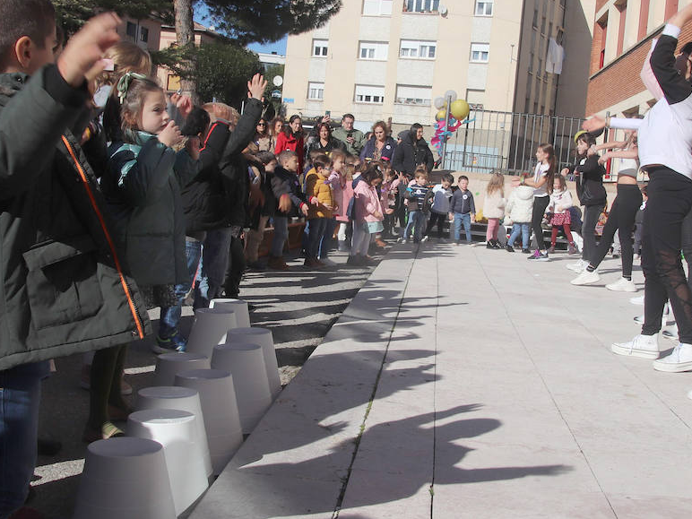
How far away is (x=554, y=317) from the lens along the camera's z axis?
769 cm

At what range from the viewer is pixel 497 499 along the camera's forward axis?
10.4ft

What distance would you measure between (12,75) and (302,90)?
5357 cm

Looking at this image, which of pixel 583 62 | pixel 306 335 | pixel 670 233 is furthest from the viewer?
pixel 583 62

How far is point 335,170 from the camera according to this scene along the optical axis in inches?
489

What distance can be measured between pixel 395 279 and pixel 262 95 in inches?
199

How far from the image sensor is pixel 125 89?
4107 millimetres

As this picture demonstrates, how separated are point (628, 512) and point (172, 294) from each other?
3.19 meters

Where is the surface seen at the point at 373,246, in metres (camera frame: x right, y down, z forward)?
(0.47, -0.21, 14.76)

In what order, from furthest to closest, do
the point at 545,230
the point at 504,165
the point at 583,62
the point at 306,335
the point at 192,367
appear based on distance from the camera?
the point at 583,62, the point at 504,165, the point at 545,230, the point at 306,335, the point at 192,367

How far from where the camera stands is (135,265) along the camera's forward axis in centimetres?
446

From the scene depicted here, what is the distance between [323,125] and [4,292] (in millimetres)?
12931

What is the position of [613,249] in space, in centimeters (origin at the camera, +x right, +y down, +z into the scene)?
(525, -19, 1688)

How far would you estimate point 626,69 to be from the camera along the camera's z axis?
73.2 ft

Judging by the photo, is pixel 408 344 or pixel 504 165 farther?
pixel 504 165

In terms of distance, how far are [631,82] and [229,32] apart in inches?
457

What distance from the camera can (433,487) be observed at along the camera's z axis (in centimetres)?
328

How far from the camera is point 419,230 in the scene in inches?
666

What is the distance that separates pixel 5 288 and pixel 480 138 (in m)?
21.9

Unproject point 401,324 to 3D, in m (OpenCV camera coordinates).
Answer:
(0.43, 0.50, 6.75)

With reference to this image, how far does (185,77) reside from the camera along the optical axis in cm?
2373

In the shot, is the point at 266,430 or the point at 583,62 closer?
the point at 266,430

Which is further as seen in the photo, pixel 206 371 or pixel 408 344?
pixel 408 344
